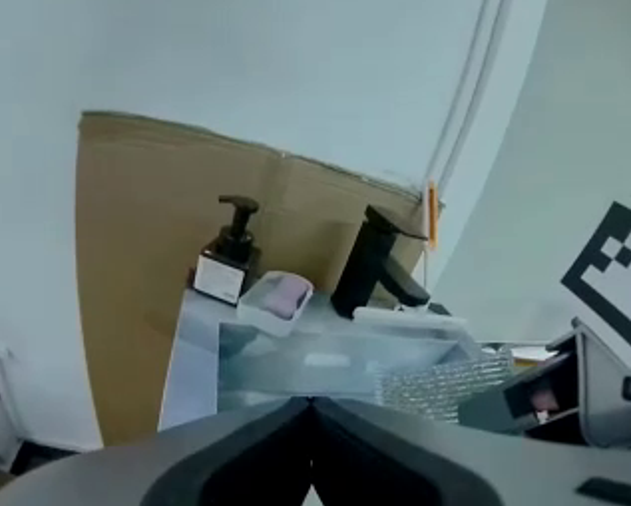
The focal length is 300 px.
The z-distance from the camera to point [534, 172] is 0.783 m.
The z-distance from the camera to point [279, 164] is 0.440 m.
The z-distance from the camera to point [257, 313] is 0.374 m.
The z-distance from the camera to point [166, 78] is 0.362 m.
